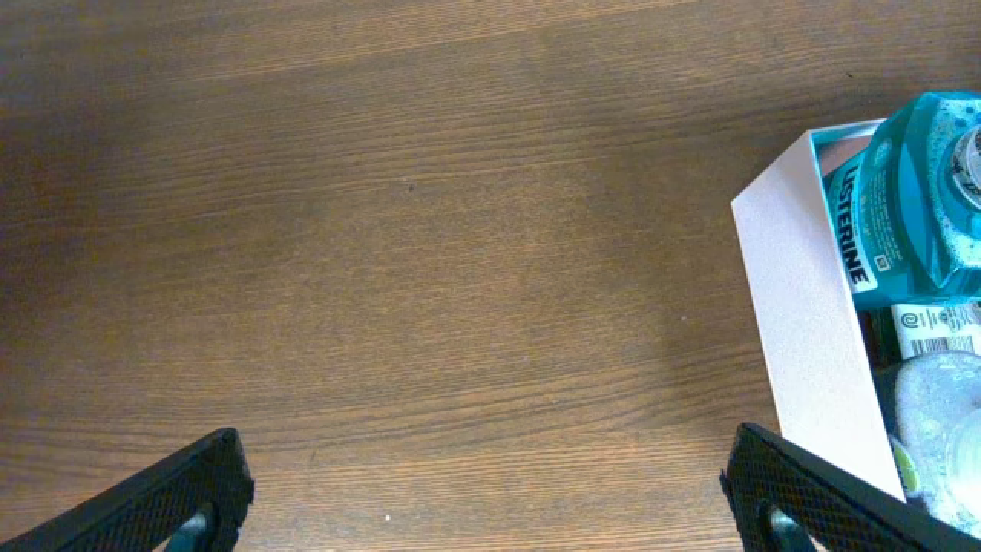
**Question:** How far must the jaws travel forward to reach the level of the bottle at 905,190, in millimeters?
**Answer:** 105

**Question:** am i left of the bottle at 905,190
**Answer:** yes

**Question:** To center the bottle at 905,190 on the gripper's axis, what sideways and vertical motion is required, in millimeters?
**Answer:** right 152 and up 21

